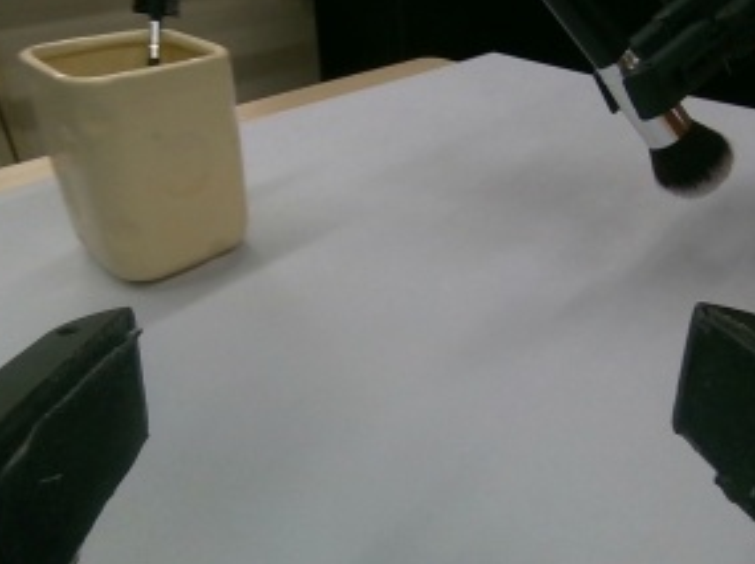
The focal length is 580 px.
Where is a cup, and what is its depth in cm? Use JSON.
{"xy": [136, 120], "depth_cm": 25.4}
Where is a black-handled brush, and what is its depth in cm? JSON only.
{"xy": [690, 149], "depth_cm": 25.5}
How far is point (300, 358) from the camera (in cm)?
25.9
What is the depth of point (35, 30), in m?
1.31
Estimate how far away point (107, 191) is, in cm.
26.7
